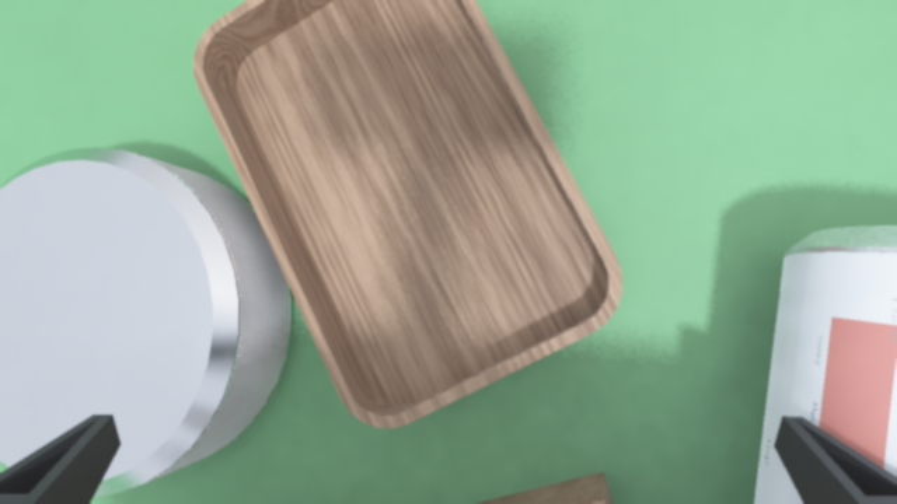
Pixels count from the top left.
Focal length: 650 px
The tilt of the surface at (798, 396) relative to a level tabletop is 72 deg.
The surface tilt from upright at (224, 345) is 45 deg.
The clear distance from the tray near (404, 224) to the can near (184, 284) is 0.5 cm.
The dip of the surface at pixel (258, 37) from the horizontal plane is 89 deg.
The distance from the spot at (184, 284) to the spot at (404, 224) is 5.6 cm.
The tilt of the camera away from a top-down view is 13 deg.
